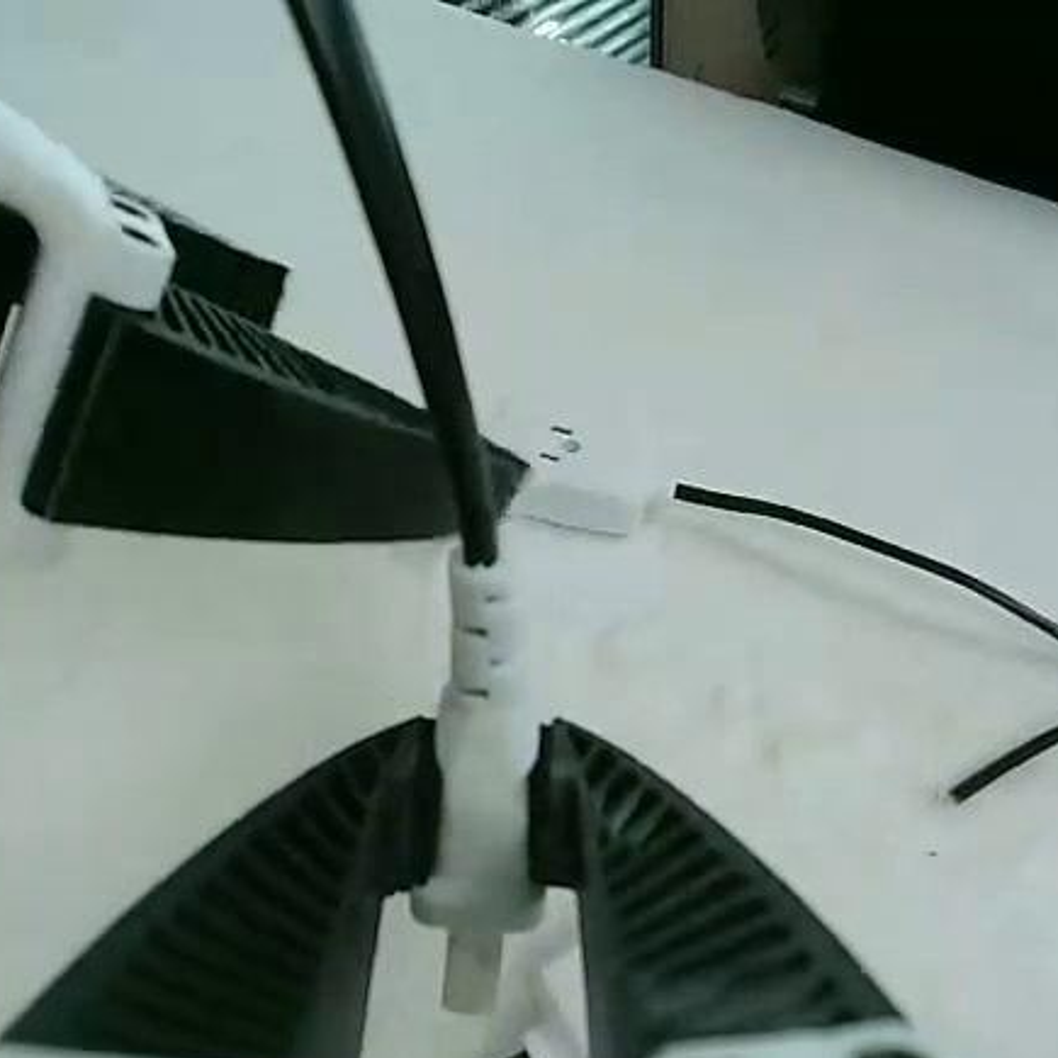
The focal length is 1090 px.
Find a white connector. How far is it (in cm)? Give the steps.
Location: (480, 893)
Endpoints: (464, 1009), (513, 586)
Size in pixels = √((513 - 464)² + (1009 - 586)²) = 426 px
True size ≈ 5.6 cm
Distance from the camera = focal length × true size / size in pixels = 1090 × 5.6 / 426 = 14.3 cm
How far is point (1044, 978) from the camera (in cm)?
23.5
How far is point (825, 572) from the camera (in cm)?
30.4
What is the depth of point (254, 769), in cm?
27.1
